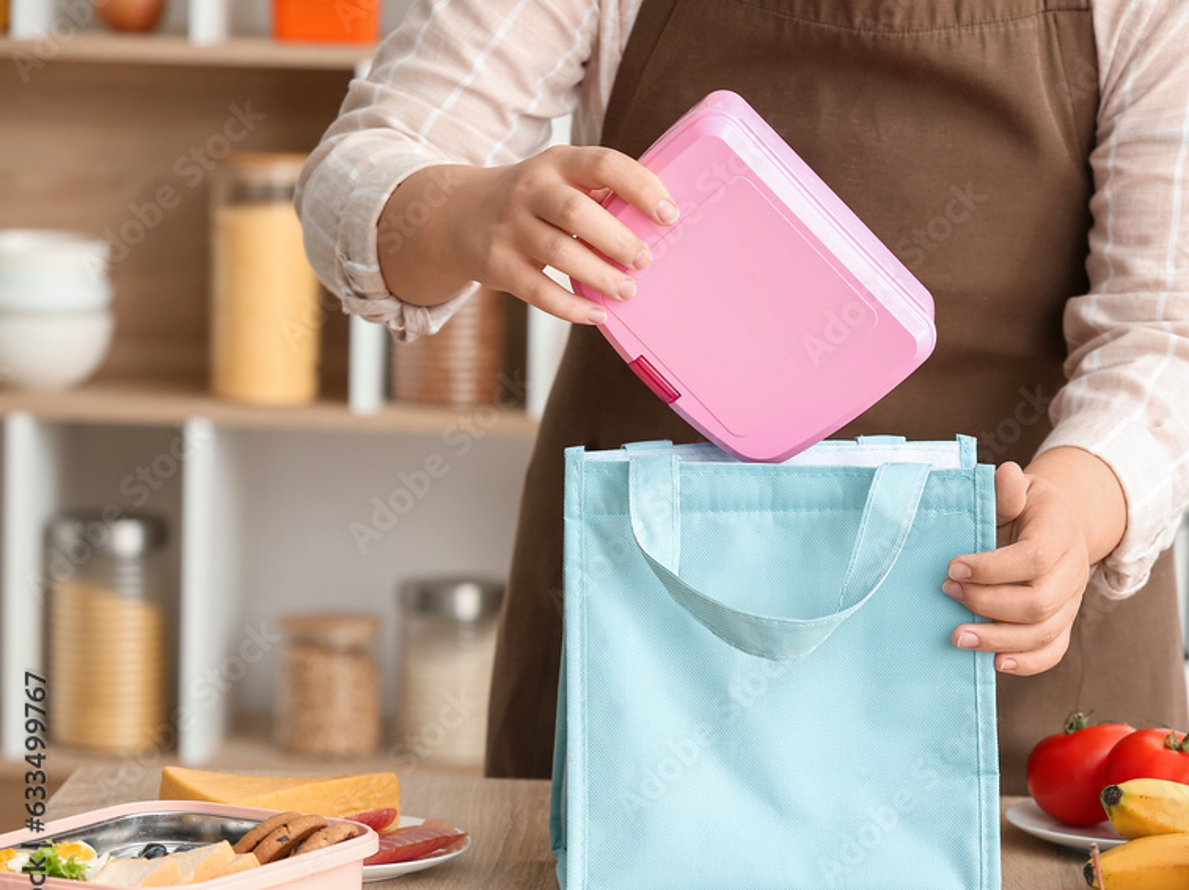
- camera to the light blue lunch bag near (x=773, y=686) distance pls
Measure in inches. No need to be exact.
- around 46in
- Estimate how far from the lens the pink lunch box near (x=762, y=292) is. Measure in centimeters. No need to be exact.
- around 116cm
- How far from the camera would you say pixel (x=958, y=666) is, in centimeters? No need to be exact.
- around 116cm
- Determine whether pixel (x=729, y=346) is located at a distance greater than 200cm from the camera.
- no
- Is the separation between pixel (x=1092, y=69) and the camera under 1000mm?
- no
